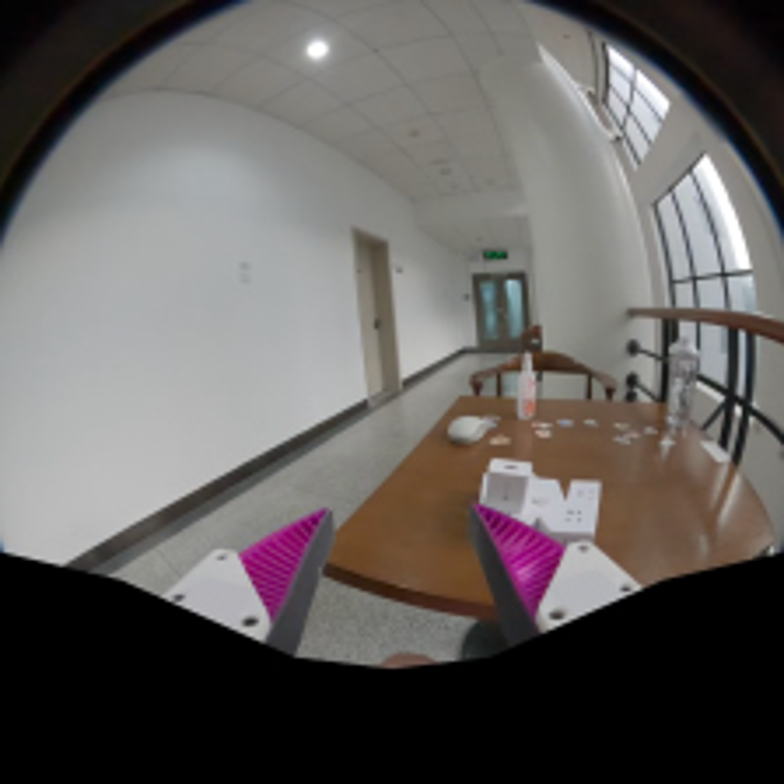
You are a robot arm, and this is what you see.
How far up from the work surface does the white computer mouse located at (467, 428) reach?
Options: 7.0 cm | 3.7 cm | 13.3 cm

3.7 cm

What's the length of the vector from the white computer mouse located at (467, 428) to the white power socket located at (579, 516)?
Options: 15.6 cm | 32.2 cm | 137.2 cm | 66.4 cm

32.2 cm

